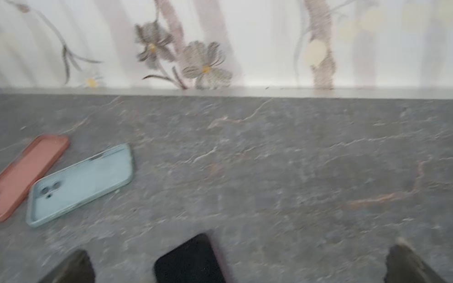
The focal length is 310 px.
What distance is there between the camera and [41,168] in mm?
531

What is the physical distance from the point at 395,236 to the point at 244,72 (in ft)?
1.118

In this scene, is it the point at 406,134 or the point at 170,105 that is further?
the point at 170,105

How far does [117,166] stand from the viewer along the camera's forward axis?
1.631ft

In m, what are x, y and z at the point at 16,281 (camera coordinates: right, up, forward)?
(-0.256, -0.155, 0.418)

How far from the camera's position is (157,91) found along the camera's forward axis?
0.641 m

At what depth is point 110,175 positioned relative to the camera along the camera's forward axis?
48.7 cm

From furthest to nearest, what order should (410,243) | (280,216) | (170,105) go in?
(170,105) > (280,216) > (410,243)

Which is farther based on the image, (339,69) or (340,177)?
(339,69)

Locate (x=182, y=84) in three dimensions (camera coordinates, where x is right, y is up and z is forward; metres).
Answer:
(-0.087, 0.111, 0.625)

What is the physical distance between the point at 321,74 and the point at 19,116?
61.7 cm

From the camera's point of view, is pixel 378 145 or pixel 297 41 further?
pixel 297 41

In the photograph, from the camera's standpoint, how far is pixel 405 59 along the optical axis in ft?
1.514

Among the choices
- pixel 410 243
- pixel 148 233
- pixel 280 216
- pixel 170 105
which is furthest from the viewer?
pixel 170 105

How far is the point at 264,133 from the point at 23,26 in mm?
550

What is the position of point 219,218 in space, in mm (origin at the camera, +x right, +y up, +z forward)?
(-7, -86, 403)

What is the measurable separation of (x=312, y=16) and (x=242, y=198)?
276 mm

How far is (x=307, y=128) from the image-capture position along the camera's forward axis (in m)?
0.461

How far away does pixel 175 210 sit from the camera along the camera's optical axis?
427 mm

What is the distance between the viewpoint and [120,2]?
533mm

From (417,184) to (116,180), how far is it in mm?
404

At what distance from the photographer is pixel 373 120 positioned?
1.454 feet

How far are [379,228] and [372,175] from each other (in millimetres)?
66
